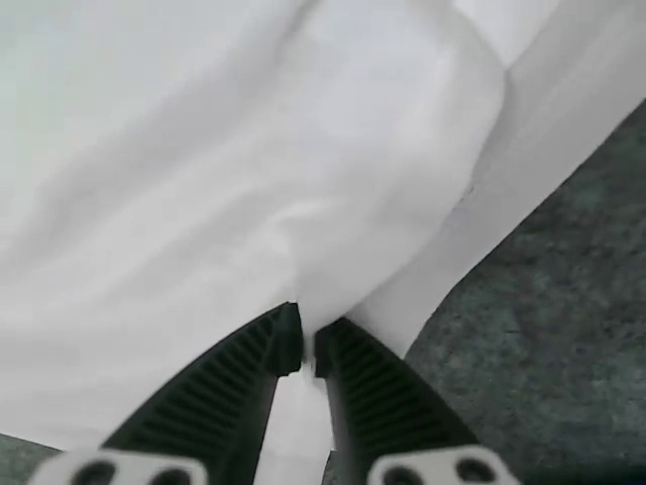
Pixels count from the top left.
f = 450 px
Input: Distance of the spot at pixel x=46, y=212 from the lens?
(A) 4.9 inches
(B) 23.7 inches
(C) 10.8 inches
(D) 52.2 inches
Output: (A)
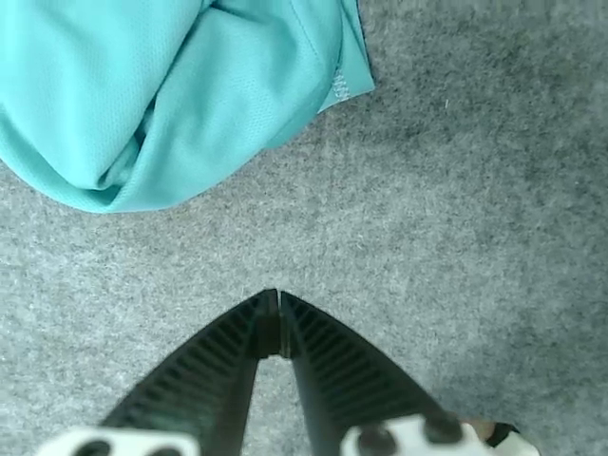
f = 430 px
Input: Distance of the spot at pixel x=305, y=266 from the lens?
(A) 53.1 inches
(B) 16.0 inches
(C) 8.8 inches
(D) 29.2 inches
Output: (C)
